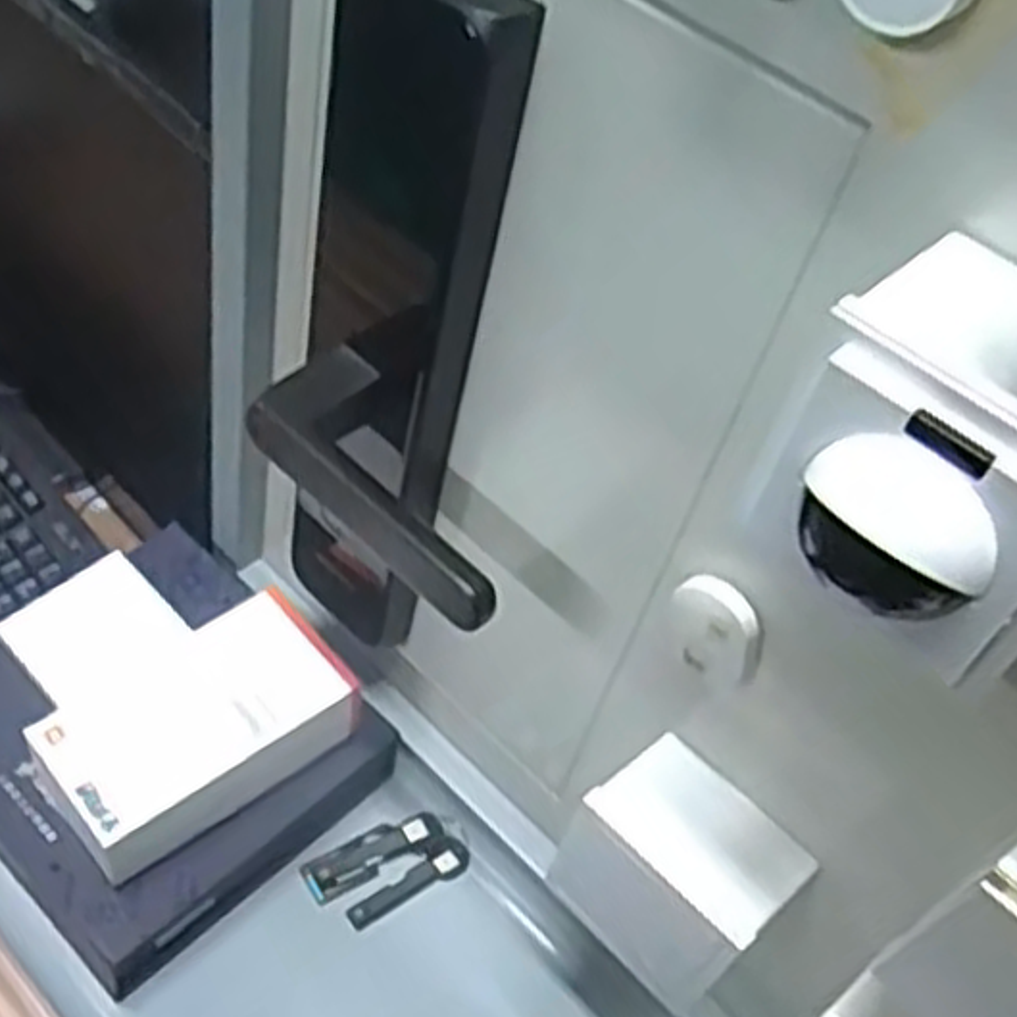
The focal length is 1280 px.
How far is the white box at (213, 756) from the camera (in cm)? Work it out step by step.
Edge pixels: (64, 813), (327, 647)
Real span ≈ 16.3 cm
Span in the image = √((327 - 64)² + (813 - 647)²) = 311 px
Distance = focal length × real span / span in the image = 1280 × 16.3 / 311 = 67.1 cm
